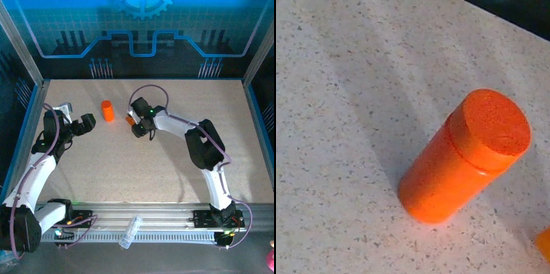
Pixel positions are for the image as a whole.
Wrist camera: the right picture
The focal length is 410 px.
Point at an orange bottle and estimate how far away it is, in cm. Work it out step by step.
Location: (464, 156)
Endpoints: (435, 132), (487, 184)
Apparent size = sqrt((487 - 435)^2 + (184 - 132)^2) = 74 px
Real size ≈ 4.8 cm
Depth = focal length * real size / apparent size = 410 * 4.8 / 74 = 26.6 cm
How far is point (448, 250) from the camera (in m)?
0.329
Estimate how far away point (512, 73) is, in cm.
46.5
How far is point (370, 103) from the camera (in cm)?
35.4
